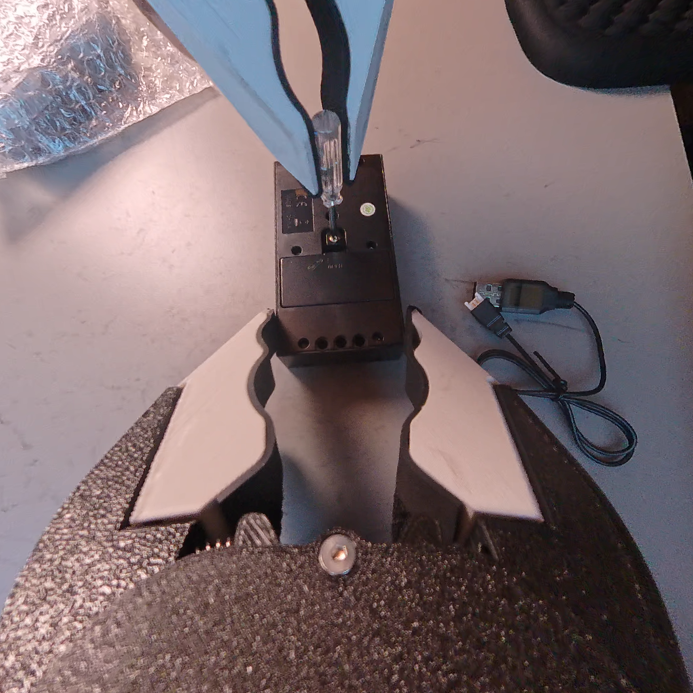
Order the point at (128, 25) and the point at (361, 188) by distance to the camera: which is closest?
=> point at (361, 188)
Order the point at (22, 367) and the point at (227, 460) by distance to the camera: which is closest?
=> point at (227, 460)
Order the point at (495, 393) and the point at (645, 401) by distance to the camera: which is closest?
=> point at (495, 393)
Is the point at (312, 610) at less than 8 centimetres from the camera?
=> Yes
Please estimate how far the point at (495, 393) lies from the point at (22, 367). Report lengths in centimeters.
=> 21.6
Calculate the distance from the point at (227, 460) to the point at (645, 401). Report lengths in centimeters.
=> 18.7
